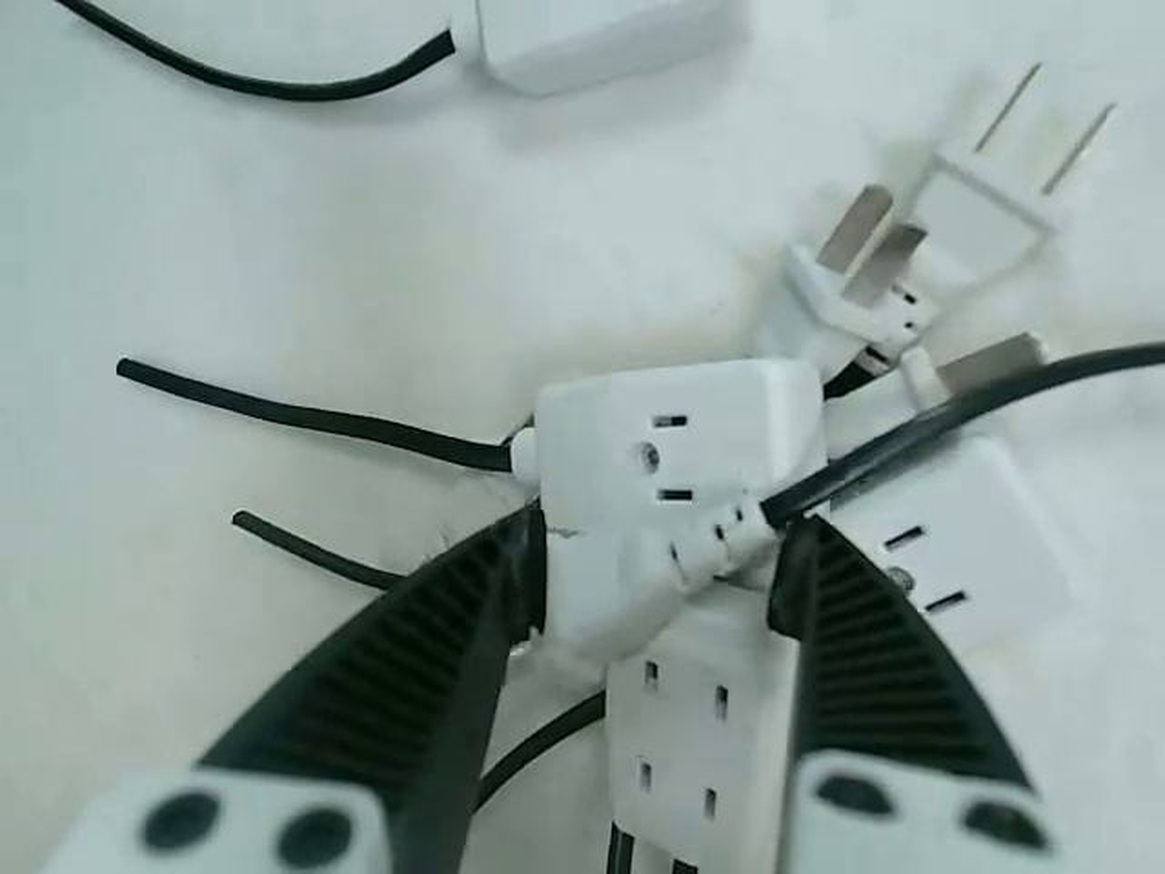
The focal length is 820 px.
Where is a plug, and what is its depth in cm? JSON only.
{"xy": [543, 46], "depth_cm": 15.3}
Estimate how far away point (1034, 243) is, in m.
0.132
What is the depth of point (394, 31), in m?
0.177
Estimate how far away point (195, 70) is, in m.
0.198
